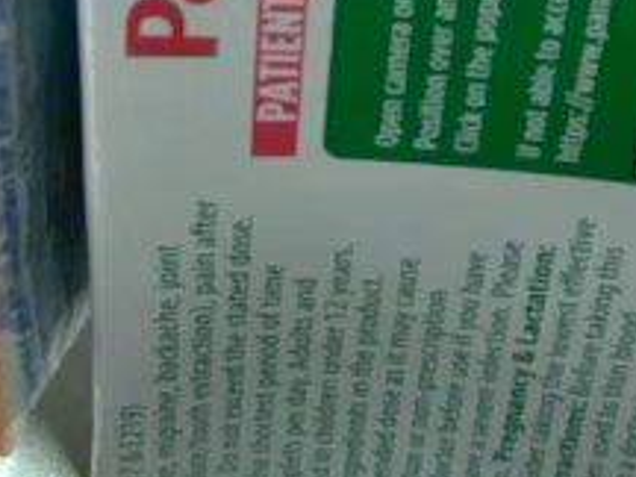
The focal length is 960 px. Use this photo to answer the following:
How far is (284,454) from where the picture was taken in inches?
2.44

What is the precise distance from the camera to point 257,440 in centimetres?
6.2

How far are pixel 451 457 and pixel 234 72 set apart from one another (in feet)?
0.10

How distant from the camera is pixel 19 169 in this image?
0.162 ft

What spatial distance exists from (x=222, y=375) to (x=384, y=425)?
0.01 m

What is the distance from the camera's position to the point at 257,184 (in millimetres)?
52

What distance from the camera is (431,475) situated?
0.205 feet

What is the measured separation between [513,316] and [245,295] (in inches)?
0.62

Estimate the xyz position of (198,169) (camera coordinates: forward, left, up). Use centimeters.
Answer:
(5.2, 0.6, 0.4)

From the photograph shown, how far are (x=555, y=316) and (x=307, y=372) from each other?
0.01 meters

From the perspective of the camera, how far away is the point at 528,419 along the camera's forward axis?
0.06m

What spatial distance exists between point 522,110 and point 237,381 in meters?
0.02

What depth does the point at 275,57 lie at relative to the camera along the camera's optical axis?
0.05 meters

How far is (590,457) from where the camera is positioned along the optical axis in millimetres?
61

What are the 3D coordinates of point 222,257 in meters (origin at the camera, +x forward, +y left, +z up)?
(0.055, 0.005, -0.001)

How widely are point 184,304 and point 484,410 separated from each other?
0.02 m

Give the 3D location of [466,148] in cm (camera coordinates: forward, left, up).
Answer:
(5.1, -0.8, 0.5)

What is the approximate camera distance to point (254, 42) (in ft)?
0.16
